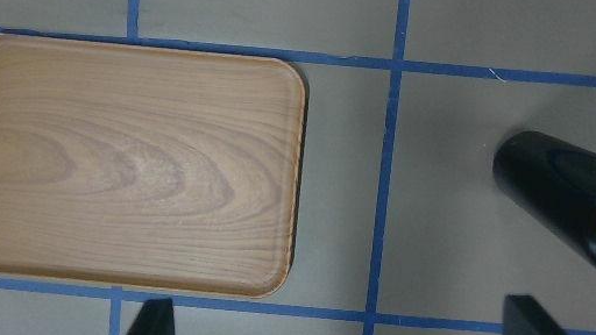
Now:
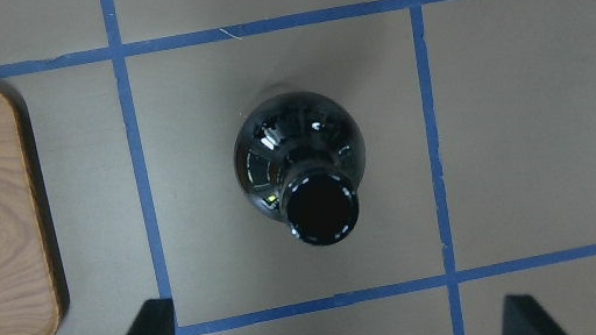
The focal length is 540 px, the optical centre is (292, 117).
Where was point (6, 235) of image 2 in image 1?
[259, 193]
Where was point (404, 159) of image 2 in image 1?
out of view
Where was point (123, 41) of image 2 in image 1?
[405, 58]
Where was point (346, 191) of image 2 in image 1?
moved
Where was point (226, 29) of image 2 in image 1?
[494, 70]
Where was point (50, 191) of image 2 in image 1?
[306, 166]
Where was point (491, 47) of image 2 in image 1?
out of view
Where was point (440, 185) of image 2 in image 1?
out of view
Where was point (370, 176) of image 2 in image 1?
hidden
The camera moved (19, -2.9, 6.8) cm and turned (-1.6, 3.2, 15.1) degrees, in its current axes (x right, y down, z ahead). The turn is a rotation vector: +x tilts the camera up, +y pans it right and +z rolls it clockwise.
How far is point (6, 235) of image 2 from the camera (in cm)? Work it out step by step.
Same point in image 1: (259, 193)
Lens distortion: small
Corrected for the turn = (259, 193) rotated by (1.6, -3.2, -15.1) degrees = (248, 188)
Shift in x = 248 - 6 = 242 px
Pixels from centre = 248 - 292 = -44 px
Depth = (focal length × move right - pixels from centre × move ahead) / shift = (540 × 19 - (-44) × 6.8) / 242 = (10260 - (-299.2)) / 242 = 10559.2 / 242 = 43.6 cm
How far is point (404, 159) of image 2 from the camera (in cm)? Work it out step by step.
Same point in image 1: out of view, so can't triangulate
Estimated depth ≈ 45.2 cm
